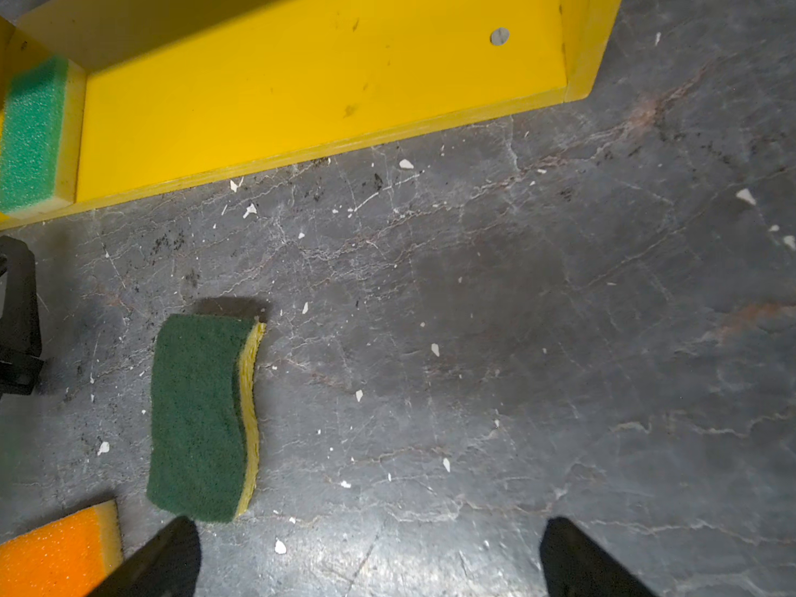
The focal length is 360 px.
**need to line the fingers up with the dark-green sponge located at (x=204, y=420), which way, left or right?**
left

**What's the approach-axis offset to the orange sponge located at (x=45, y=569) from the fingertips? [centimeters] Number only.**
9.3

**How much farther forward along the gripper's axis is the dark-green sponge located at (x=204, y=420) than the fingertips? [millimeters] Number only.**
106

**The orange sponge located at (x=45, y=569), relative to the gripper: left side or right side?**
left

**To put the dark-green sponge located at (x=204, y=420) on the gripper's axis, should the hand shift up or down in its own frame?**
down

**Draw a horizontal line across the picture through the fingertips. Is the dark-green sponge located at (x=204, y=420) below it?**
no

